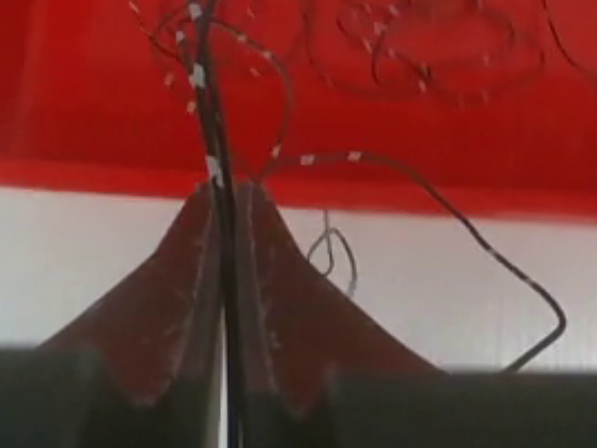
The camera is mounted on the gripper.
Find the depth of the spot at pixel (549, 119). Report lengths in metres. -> Somewhere near 0.44 m.
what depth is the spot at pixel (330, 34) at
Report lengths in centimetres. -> It's about 47 cm away.
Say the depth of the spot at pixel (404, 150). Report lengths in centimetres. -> 45 cm, roughly.
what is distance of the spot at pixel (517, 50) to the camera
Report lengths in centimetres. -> Close to 45 cm.
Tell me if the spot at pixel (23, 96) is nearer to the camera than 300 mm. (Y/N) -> N
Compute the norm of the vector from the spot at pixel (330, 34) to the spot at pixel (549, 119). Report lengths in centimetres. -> Around 12 cm.
